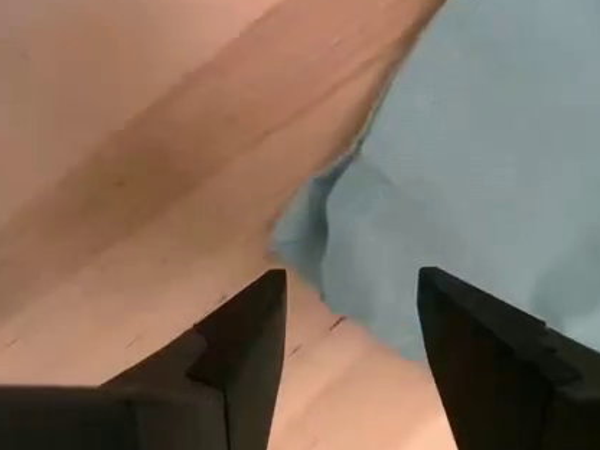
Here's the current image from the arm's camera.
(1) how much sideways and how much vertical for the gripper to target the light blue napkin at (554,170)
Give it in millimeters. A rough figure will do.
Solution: right: 63 mm / up: 19 mm
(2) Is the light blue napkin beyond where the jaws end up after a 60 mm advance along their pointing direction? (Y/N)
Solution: N
